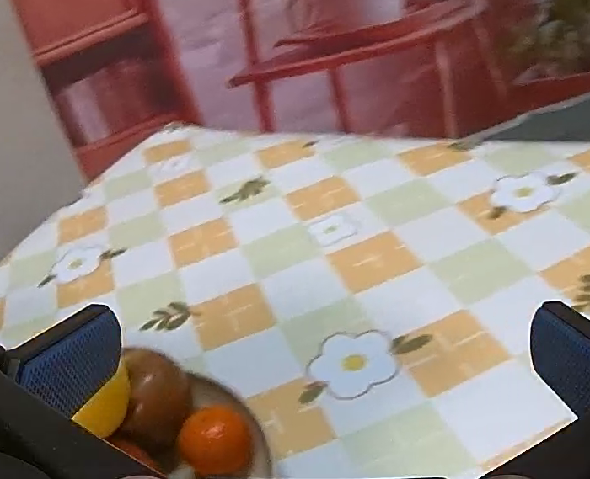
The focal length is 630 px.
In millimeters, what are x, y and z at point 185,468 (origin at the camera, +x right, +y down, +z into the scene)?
(-59, 124, 321)

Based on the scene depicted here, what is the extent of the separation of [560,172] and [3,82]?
1064 millimetres

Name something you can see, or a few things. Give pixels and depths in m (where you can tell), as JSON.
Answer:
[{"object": "small orange", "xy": [216, 435], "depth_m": 0.314}, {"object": "lemon", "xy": [104, 404]}, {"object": "plate", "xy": [260, 442], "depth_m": 0.317}, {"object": "apple", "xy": [157, 394], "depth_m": 0.327}]

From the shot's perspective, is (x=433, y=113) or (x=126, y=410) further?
(x=433, y=113)

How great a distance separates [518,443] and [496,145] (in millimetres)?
318

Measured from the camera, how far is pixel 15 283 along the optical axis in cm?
55.4

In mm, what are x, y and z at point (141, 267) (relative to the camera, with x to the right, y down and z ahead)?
(-130, 25, 525)

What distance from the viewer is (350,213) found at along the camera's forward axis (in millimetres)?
516

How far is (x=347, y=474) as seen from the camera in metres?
0.316

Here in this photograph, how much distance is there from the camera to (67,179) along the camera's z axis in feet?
4.179

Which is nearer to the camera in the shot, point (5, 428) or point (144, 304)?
point (5, 428)

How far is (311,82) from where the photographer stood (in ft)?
3.267

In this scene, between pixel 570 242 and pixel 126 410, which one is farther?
pixel 570 242

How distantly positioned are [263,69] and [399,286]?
2.064 feet

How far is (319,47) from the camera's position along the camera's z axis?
96.8 cm

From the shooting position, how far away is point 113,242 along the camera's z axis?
0.573 metres

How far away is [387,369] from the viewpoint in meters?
0.369

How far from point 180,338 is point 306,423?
0.421 feet
